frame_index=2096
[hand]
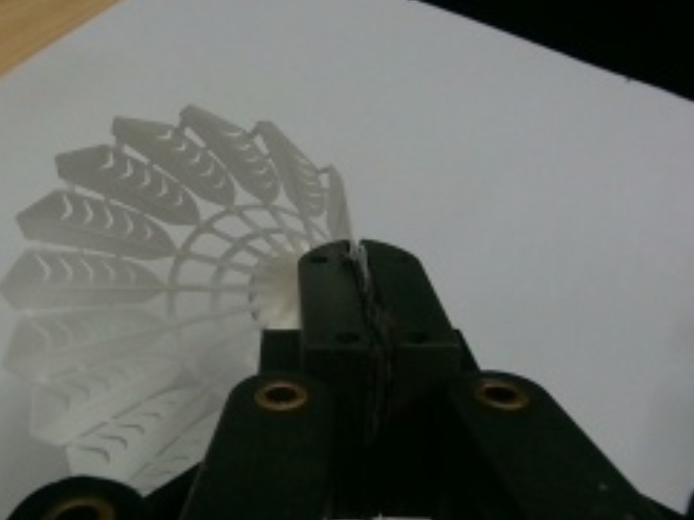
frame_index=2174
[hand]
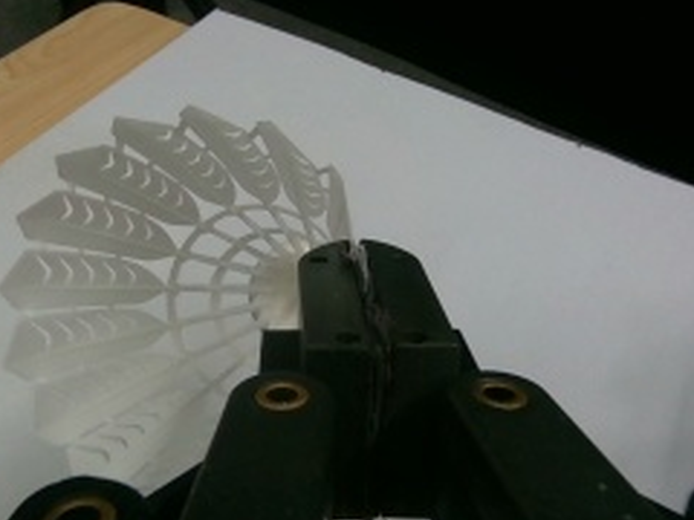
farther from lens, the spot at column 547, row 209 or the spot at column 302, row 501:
the spot at column 547, row 209
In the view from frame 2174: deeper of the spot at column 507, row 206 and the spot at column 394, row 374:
the spot at column 507, row 206
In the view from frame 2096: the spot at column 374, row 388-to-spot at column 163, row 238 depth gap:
0.072 meters
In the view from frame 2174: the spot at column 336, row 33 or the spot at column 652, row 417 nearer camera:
the spot at column 652, row 417
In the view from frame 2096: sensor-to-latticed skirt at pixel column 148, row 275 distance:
0.150 meters
